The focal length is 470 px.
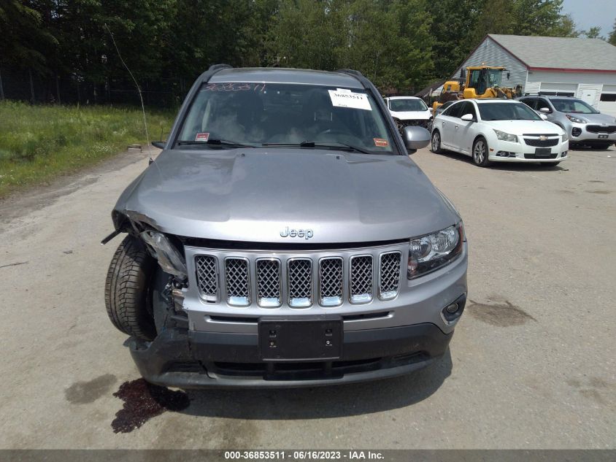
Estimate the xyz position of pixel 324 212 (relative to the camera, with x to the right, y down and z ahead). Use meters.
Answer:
(0.08, -0.09, 2.33)

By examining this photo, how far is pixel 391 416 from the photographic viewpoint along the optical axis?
8.73 feet

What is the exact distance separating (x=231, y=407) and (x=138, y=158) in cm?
1155

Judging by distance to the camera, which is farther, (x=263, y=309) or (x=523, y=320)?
(x=523, y=320)

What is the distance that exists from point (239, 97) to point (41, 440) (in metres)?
2.70

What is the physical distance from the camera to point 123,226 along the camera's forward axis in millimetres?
2650

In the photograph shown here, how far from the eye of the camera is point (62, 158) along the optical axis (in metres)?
11.0

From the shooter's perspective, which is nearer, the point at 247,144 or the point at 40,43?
the point at 247,144

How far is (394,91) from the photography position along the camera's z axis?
47.4m

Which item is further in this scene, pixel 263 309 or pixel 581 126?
pixel 581 126

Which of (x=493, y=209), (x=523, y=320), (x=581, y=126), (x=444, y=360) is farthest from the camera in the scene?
(x=581, y=126)

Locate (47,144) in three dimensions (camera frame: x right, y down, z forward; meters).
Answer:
(-6.36, -2.12, 11.47)

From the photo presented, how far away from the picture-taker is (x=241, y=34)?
131 ft

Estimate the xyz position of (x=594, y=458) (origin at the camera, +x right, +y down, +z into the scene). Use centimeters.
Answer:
(144, 115, 237)

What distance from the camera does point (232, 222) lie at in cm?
223

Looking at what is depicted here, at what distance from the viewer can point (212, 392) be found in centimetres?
285

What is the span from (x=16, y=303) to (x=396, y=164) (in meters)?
3.30

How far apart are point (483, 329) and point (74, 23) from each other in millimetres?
26887

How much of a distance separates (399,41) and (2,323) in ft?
147

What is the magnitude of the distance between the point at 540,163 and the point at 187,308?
12167 millimetres

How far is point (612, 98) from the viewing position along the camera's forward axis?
112ft

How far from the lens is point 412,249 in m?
2.40

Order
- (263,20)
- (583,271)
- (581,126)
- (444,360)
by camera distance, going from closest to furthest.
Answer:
(444,360), (583,271), (581,126), (263,20)
